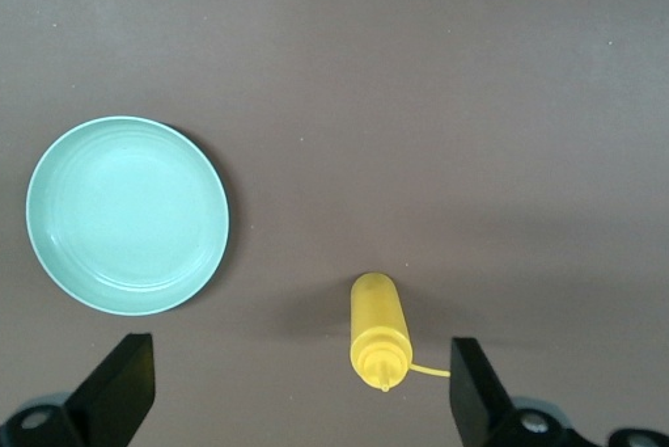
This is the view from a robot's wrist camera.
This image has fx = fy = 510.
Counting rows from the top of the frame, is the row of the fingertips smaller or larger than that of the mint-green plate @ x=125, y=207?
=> Larger
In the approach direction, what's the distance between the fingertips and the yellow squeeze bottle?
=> 0.200 meters
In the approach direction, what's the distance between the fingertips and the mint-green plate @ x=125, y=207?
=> 0.345 meters
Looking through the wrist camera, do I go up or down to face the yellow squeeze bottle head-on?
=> Down
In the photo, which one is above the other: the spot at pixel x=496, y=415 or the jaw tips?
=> The jaw tips
